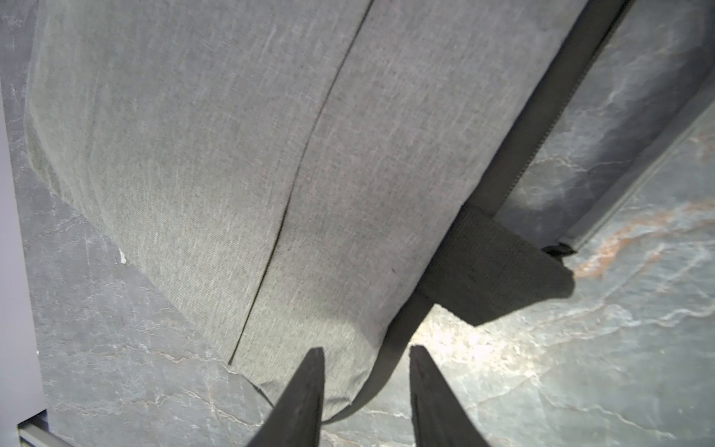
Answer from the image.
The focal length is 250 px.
From where the fingers are now, what move reaches the grey fabric seen at (445, 66)? Give all three directions. Give it in inches.
Answer: right 1.1 in, up 3.7 in, forward 1.4 in
